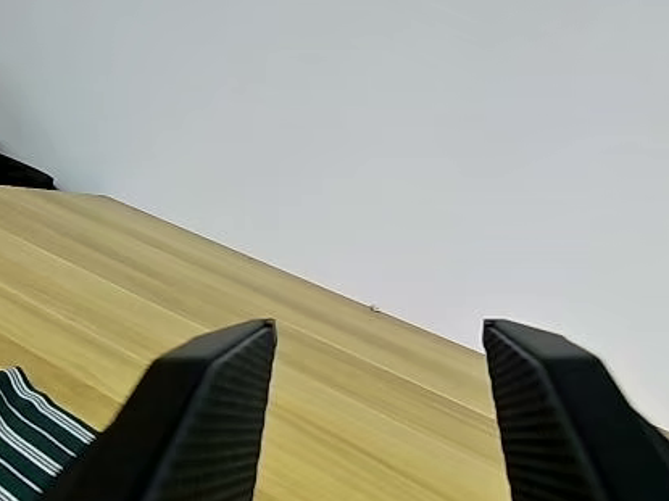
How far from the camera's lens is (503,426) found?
0.086 m

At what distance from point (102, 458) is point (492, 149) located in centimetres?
74.5

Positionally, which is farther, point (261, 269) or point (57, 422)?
point (261, 269)

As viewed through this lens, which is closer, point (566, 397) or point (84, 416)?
point (566, 397)

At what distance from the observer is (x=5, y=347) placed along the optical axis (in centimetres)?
46.5

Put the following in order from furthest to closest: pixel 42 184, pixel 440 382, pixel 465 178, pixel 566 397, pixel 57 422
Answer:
pixel 42 184, pixel 465 178, pixel 440 382, pixel 57 422, pixel 566 397

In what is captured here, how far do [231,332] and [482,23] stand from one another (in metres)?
0.759

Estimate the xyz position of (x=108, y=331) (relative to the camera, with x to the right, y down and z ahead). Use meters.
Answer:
(-0.238, 0.087, 0.543)

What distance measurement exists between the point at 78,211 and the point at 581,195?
86.2cm

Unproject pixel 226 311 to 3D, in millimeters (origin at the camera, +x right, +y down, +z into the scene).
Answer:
(-144, 83, 670)

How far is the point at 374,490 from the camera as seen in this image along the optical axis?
0.383 m

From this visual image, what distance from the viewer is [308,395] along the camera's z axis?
0.505m

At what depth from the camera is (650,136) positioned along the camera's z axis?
634mm

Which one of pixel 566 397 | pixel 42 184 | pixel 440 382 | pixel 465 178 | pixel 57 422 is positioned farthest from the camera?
pixel 42 184

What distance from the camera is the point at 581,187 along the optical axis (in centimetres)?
67.8

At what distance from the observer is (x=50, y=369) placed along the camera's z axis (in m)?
0.447

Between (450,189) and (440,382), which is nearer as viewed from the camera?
(440,382)

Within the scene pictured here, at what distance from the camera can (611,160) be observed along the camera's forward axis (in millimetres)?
657

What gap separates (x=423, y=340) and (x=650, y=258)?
34.5 cm

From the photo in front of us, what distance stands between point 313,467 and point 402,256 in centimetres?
47.7

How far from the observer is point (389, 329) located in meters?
0.764

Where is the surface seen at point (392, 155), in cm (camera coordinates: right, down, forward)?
(9.6, -15.5, 81.1)

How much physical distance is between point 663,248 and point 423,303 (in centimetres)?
36.1
